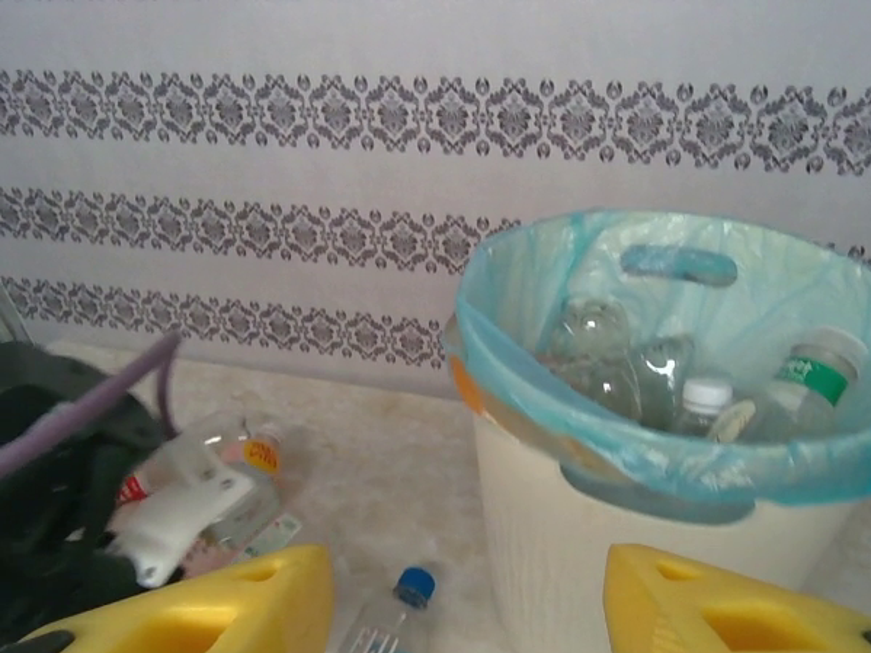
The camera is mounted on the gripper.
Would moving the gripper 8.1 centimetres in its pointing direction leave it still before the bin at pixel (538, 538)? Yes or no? Yes
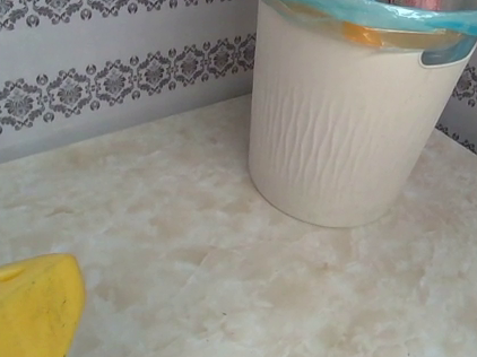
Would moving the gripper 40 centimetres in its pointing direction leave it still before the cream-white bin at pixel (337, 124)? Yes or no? No
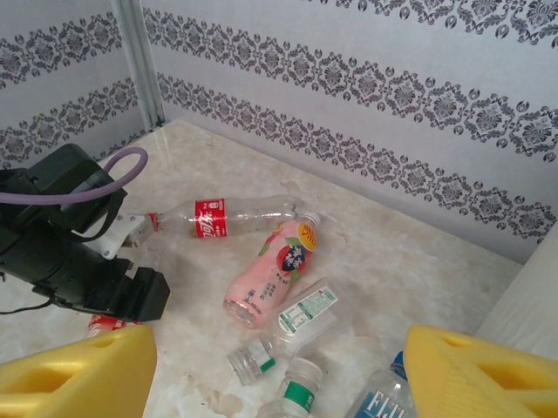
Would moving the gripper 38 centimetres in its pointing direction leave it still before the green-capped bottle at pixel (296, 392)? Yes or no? No
